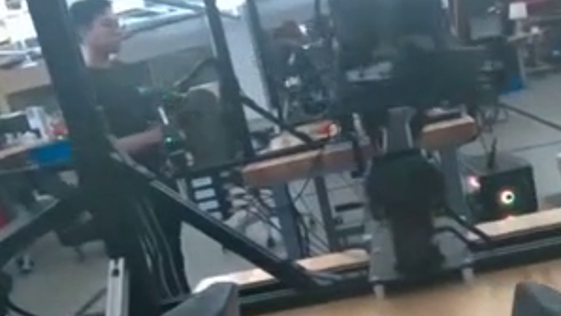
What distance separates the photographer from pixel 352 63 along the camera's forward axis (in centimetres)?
55.9

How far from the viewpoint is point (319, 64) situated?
1.975 feet

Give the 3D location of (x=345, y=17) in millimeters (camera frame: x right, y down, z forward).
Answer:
(63, -133, 592)

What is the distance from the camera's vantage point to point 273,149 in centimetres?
219.3

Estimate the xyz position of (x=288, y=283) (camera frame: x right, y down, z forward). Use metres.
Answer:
(0.012, 0.161, 0.769)

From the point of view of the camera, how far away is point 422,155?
0.703m

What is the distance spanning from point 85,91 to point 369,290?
0.421 meters

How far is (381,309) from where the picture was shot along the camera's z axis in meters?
0.696

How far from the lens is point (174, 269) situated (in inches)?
32.05

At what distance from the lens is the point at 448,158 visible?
2031mm

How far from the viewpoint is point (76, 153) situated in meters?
0.756

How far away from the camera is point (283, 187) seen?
2098mm

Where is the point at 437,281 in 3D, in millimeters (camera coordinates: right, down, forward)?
(193, 151, 723)
